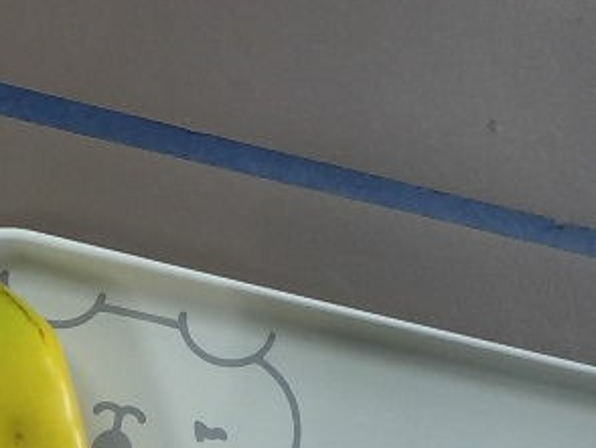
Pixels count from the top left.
Estimate the real-world distance between the spot at pixel (307,374) and the spot at pixel (88,343). Give it in meters. No need to be exact.

0.07 m

Checking: how far is the spot at pixel (181,219) from the spot at pixel (495,124), in meters? No need to be exact.

0.12 m

Is the spot at pixel (495,124) set back farther from the camera than the spot at pixel (88,343)? True or false?

true

